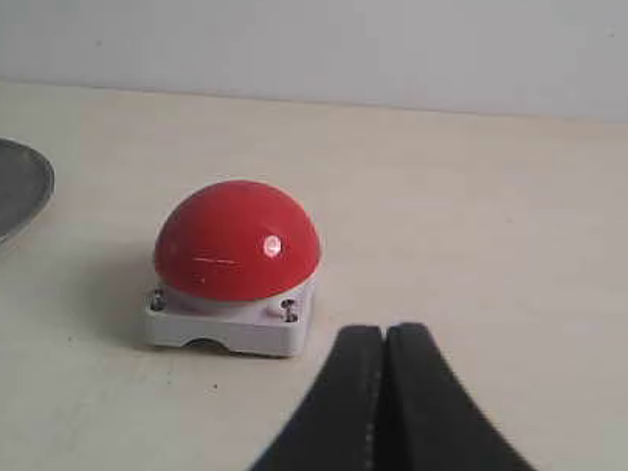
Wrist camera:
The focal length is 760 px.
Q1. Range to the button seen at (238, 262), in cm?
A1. 39.3 cm.

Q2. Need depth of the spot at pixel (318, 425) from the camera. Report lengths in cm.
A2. 8.8 cm.

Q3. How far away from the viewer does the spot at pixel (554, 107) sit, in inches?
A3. 27.0 in.

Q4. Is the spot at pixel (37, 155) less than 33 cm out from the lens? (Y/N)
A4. N.

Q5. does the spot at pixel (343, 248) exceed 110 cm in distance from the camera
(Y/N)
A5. N.

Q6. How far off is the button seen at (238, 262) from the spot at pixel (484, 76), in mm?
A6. 382 mm.

